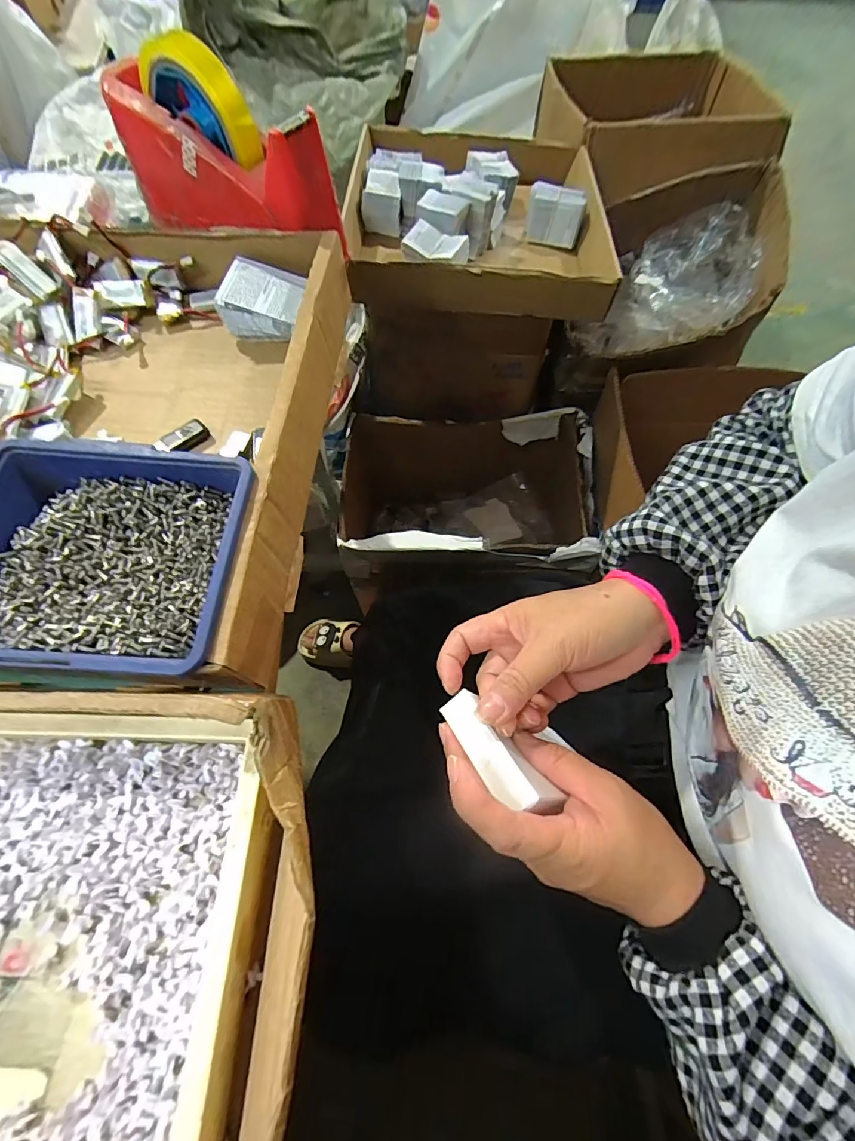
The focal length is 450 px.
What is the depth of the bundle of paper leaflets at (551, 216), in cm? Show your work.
Edge pixels: (562, 186), (548, 247)
Real size: about 9.6 cm
Size in pixels = sqrt((562 - 548)^2 + (247 - 186)^2) = 63 px
Distance from the camera = focal length * real size / size in pixels = 450 * 9.6 / 63 = 68.6 cm
